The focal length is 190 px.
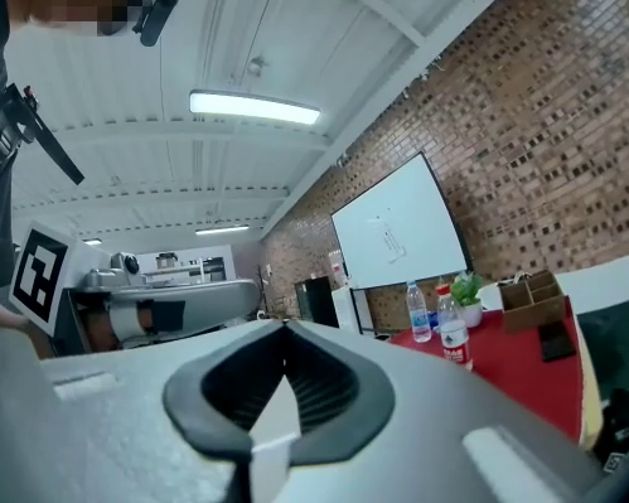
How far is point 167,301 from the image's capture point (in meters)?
0.12

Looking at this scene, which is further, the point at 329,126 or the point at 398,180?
the point at 329,126

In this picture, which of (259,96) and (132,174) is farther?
(132,174)

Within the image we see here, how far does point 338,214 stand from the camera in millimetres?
2161

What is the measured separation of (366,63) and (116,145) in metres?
3.05

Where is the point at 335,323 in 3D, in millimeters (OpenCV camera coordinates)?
(344, 1117, 2934)

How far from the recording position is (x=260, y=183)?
3.35m

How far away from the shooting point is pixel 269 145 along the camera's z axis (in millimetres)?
2380

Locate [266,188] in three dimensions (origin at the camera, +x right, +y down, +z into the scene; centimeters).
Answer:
(-95.7, -127.2, 359.7)

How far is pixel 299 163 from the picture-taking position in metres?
3.04

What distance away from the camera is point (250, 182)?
3.19 meters

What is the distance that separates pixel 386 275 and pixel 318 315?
1445mm

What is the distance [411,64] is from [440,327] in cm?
223.4

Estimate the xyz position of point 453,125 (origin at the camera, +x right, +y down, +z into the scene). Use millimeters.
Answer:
(1196, -986, 1216)

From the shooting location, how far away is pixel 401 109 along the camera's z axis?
1538 mm

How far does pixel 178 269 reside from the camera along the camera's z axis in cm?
371.3

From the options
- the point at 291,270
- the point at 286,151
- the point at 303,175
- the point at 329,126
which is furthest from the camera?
the point at 291,270

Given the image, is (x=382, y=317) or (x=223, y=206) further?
(x=223, y=206)

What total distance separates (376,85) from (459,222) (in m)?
1.81

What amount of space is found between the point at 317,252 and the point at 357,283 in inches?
48.92

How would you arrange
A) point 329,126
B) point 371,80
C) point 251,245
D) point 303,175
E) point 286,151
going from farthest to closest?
point 251,245 → point 303,175 → point 286,151 → point 329,126 → point 371,80

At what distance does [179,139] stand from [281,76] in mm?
1300

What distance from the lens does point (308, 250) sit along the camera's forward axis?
3399 mm
